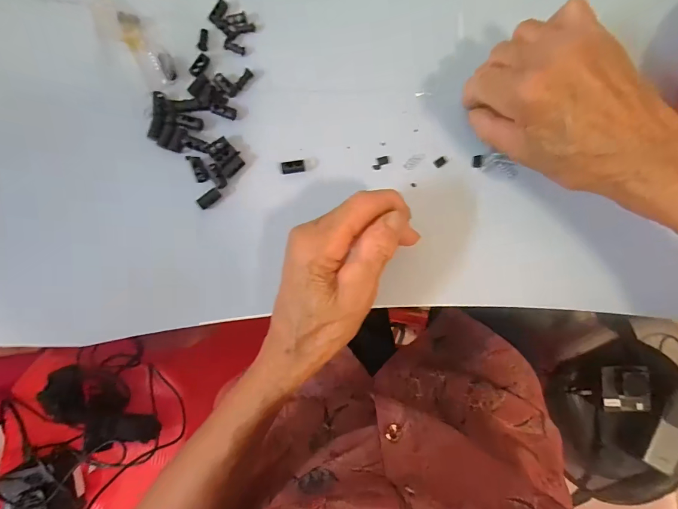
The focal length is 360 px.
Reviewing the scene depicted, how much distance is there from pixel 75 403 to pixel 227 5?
20.00 inches

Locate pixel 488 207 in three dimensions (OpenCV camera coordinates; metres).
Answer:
(0.114, -0.036, 0.279)

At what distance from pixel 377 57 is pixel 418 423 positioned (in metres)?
0.31

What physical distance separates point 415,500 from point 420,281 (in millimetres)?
139

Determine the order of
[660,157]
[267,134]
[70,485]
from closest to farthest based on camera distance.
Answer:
[660,157], [267,134], [70,485]

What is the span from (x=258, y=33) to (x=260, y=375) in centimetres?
25.6

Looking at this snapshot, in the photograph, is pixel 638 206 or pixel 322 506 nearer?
pixel 638 206

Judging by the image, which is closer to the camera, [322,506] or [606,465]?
[322,506]

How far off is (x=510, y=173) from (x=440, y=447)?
22.5 cm

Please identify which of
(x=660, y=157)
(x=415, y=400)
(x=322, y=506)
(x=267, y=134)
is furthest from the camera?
(x=415, y=400)

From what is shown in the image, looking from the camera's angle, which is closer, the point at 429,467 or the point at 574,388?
the point at 429,467

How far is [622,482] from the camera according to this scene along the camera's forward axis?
631 mm

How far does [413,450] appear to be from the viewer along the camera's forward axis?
0.982 ft

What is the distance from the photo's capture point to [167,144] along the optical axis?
0.888 feet

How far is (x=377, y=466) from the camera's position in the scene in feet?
0.96

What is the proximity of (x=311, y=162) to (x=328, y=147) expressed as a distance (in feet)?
0.06

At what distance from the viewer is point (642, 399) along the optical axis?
602mm

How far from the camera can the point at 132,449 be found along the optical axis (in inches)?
18.62

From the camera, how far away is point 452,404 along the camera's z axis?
1.282 ft

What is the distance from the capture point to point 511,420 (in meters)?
0.39

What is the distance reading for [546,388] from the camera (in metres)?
0.63

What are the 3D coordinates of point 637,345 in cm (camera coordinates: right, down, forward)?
(52.1, 15.8, 63.5)

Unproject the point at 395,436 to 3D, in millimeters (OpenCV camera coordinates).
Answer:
(48, 154, 308)
